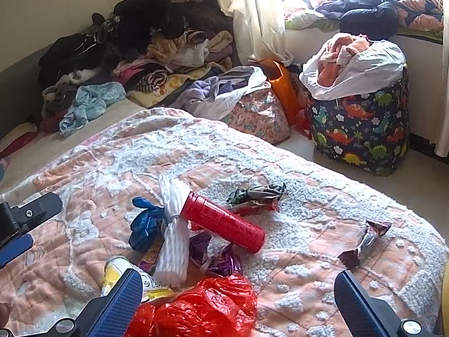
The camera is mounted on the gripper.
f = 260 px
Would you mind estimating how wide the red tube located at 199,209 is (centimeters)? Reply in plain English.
The red tube located at 199,209 is approximately 2.6 cm in width.
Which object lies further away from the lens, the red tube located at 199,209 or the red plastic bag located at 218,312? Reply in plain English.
Of the two, the red tube located at 199,209 and the red plastic bag located at 218,312, the farther is the red tube.
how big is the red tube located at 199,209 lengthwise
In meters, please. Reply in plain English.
At full length, the red tube located at 199,209 measures close to 0.092 m.
